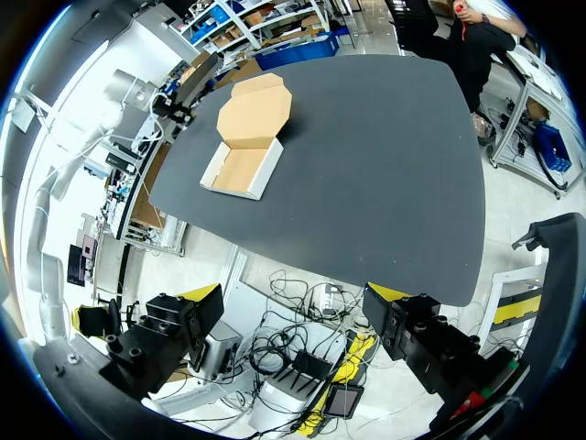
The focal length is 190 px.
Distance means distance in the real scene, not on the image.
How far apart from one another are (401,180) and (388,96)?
240 millimetres

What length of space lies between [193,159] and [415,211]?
0.71 meters

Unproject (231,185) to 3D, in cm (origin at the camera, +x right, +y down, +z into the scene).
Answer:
(-16.4, -8.9, 47.3)

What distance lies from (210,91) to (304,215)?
325.4cm

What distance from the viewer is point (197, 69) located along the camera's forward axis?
1.55 meters

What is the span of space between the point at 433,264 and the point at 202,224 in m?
0.53

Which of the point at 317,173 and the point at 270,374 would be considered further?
the point at 270,374

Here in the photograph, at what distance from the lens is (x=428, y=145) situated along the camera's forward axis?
0.29 m

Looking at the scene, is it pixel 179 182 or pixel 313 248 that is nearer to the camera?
pixel 313 248

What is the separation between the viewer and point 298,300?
105.5 centimetres

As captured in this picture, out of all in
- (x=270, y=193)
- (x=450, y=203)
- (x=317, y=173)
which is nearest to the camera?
(x=450, y=203)

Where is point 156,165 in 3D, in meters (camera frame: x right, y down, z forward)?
(-1.249, -0.494, 1.359)

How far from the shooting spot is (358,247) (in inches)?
11.68

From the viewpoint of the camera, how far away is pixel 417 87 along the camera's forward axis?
0.33m

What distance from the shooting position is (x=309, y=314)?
0.98 m

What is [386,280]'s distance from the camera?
0.856ft

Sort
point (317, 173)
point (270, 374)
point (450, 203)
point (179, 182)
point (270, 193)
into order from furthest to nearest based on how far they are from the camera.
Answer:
point (270, 374)
point (179, 182)
point (270, 193)
point (317, 173)
point (450, 203)

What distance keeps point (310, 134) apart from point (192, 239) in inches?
64.01

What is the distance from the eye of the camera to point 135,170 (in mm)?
1137

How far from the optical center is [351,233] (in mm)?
309

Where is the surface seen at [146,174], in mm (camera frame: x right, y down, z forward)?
(-1293, -397, 1276)

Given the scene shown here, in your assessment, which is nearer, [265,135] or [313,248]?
[313,248]

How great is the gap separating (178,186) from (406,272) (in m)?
0.73
